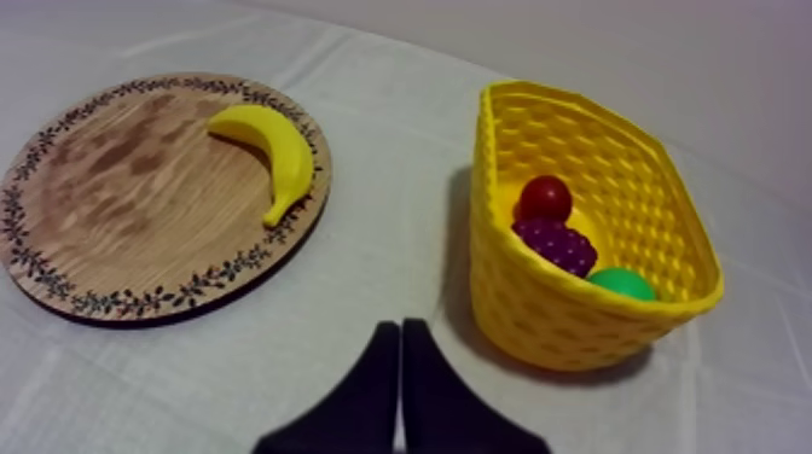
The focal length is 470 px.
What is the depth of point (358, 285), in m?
0.323
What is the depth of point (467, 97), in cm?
53.5
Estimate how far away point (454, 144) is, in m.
0.464
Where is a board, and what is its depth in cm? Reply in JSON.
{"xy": [120, 205], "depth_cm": 31.5}
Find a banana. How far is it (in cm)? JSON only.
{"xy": [277, 151], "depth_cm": 34.7}
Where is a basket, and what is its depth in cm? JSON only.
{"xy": [569, 315], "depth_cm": 24.6}
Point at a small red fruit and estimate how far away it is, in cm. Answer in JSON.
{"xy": [545, 197], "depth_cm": 38.0}
